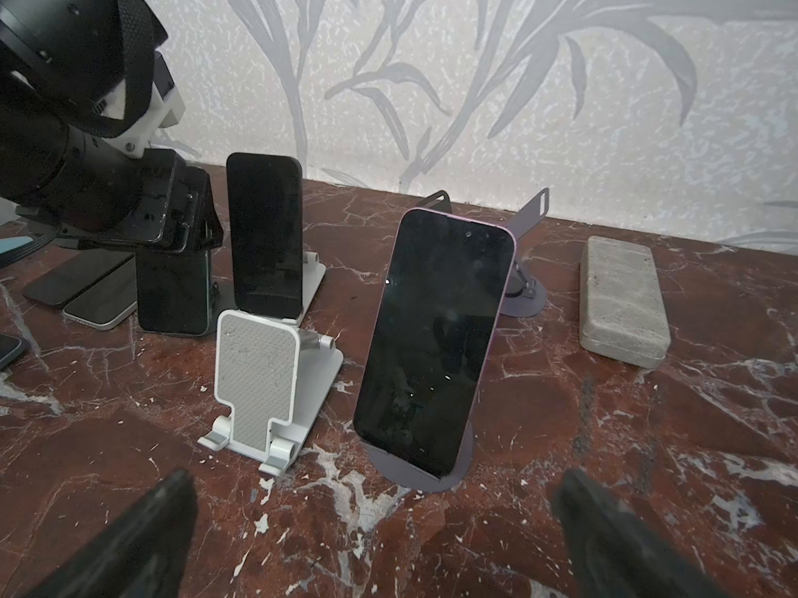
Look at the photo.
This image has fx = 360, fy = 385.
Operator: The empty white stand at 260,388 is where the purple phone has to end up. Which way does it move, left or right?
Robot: left
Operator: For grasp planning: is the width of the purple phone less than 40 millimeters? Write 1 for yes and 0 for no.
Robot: 0
